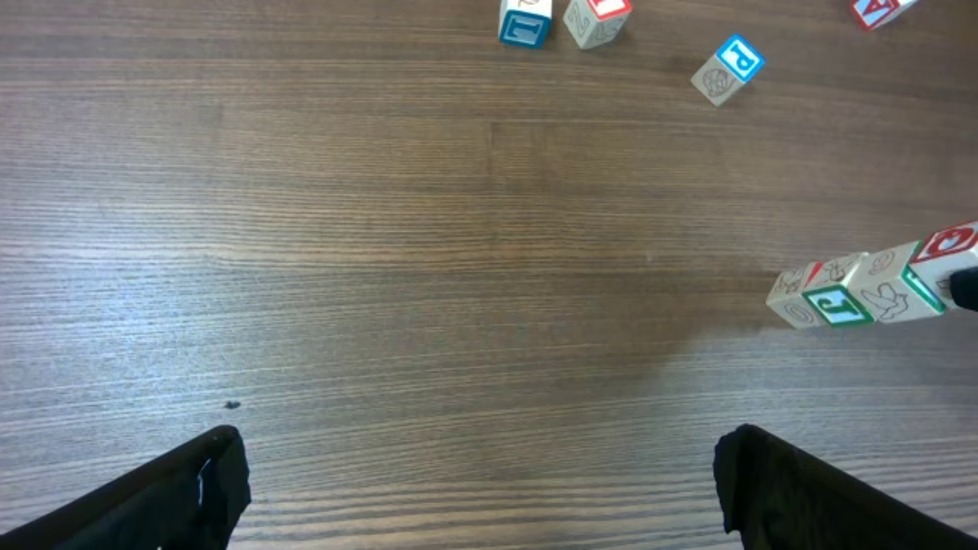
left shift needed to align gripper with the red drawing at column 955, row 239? Nope.
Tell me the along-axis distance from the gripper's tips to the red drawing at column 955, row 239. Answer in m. Approximately 0.149 m.
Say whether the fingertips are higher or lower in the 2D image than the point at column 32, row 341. Lower.
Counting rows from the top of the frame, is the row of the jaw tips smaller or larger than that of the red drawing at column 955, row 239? Larger.
